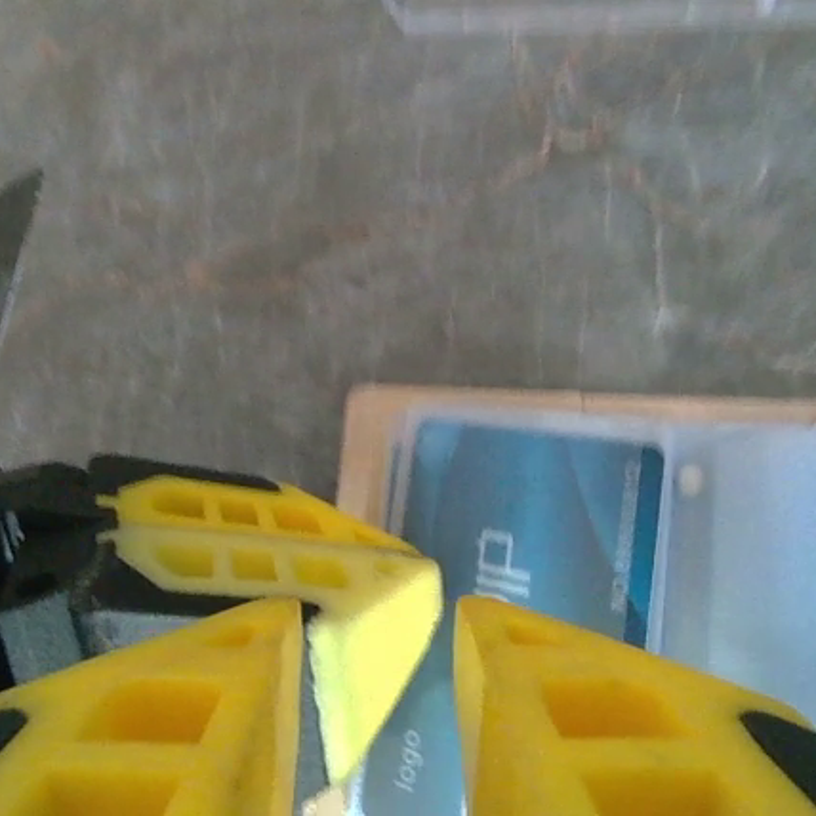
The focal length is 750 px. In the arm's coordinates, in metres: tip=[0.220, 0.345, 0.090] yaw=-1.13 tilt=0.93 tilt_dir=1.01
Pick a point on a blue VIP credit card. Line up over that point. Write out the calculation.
Blue VIP credit card: at (532, 519)
Spot straight below the gripper: (572, 612)
Offset right in the picture ≈ -0.006 m
Offset up in the picture ≈ 0.017 m
Picture right, in the arm's axes = (cos(yaw), sin(yaw)) = (cos(-1.13), sin(-1.13)) = (0.427, -0.904)
Picture up, in the arm's axes = (-sin(yaw), cos(yaw)) = (0.904, 0.427)
Move = offset right × picture right + offset up × picture up = -0.006 × (0.427, -0.904) + 0.017 × (0.904, 0.427) = (0.013, 0.013) m
Goal = tip + move = (0.220, 0.345) + (0.013, 0.013) = (0.233, 0.358) m
Length of the move = √(0.013² + 0.013²) = 0.018 m
Lined up to begin with (within 0.02 m)? 0.018 < 0.02, so yes
